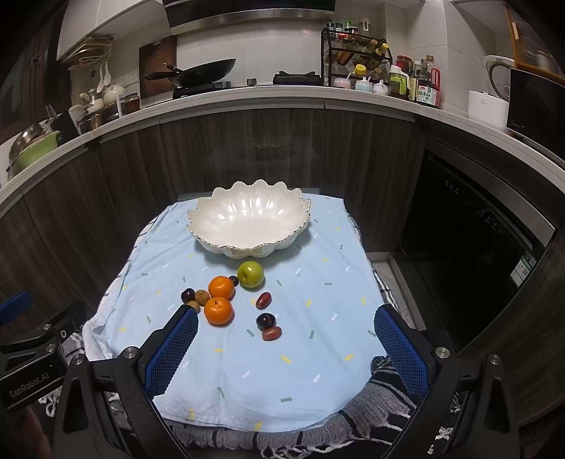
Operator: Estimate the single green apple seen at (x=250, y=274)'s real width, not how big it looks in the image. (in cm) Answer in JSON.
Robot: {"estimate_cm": 4.9}
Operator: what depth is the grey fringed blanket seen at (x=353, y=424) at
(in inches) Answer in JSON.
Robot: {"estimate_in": 6.5}
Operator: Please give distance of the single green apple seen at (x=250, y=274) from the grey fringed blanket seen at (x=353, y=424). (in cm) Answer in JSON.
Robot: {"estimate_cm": 28.3}
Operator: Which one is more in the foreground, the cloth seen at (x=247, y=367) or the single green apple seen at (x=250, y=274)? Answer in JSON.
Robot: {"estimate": "cloth"}
